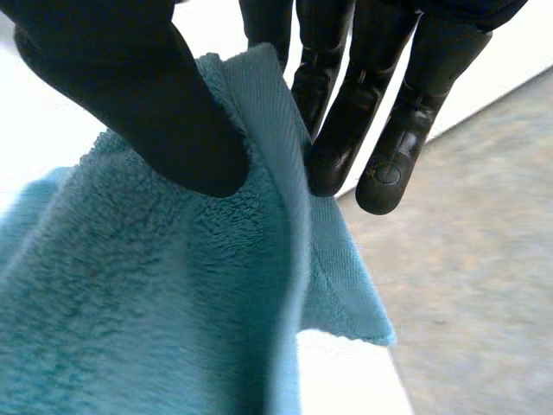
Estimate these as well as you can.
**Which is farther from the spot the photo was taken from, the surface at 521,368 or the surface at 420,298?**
My answer is the surface at 420,298.

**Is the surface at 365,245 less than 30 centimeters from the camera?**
No

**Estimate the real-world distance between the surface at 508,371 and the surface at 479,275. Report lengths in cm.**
Around 14.6 centimeters, point to point.

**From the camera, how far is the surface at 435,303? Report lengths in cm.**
That's 57.9 centimeters.

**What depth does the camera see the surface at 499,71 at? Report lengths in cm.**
68.2 centimeters from the camera.

